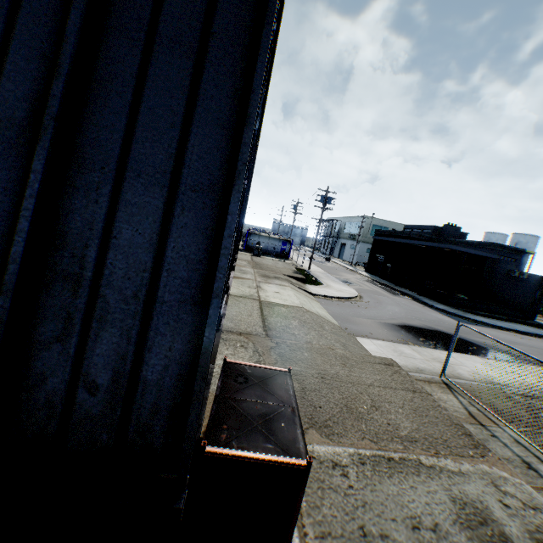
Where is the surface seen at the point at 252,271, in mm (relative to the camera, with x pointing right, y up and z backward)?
(-1461, 32, -20781)

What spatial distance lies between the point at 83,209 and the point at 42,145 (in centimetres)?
50

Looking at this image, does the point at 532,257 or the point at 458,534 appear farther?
the point at 532,257

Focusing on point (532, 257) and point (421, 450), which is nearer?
point (421, 450)

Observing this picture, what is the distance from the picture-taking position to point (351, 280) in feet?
107

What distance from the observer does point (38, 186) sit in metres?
1.97

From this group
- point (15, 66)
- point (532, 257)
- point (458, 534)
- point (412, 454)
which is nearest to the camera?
point (15, 66)

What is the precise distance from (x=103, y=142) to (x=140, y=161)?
0.32 m

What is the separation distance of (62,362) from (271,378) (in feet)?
9.98

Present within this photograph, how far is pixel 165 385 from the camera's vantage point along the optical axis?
2141 mm

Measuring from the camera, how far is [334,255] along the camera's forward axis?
67688mm

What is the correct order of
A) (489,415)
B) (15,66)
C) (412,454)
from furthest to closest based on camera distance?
(489,415) > (412,454) > (15,66)

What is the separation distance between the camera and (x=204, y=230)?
2.23m

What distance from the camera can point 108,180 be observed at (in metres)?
2.15

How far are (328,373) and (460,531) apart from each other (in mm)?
3882

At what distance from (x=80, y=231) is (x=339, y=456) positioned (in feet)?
16.6

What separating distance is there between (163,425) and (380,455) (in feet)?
14.6

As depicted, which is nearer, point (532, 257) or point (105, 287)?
point (105, 287)

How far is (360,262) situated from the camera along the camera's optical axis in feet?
172

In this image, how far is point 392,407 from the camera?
6.43 meters

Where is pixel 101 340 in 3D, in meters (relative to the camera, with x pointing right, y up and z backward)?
(-1.31, -0.53, -2.09)

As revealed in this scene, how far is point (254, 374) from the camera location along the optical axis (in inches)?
175

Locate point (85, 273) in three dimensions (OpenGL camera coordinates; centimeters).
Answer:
(-144, -2, -209)
